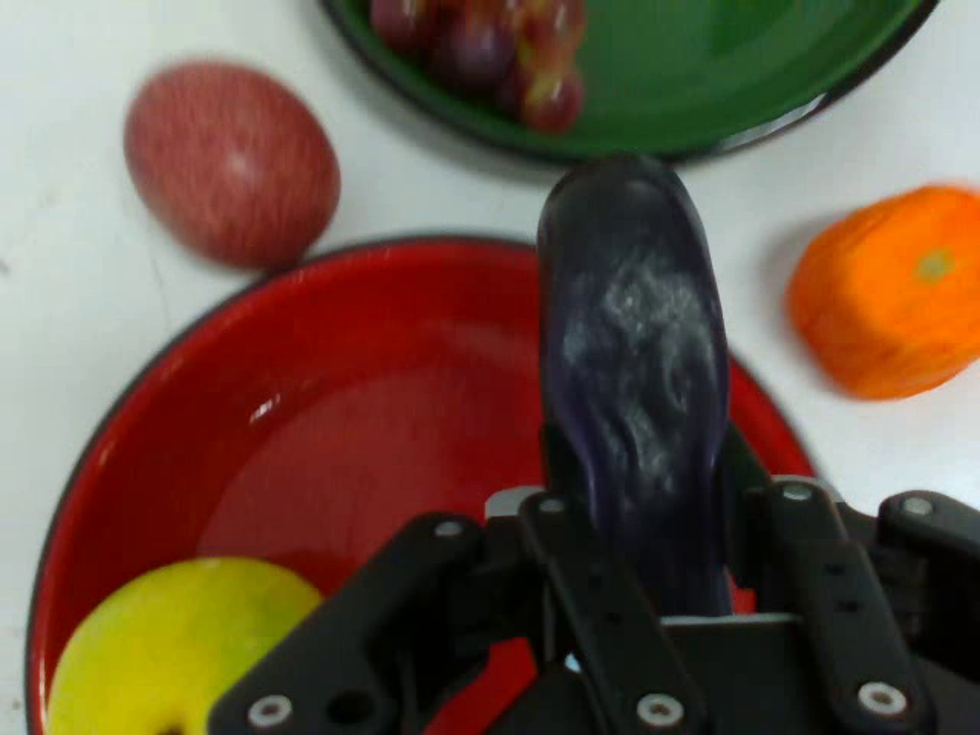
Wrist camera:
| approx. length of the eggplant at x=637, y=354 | 8.1 cm. |
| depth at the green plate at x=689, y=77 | 30.6 cm. |
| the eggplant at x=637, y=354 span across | 3.6 cm. |
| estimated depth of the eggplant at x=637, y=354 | 17.7 cm. |
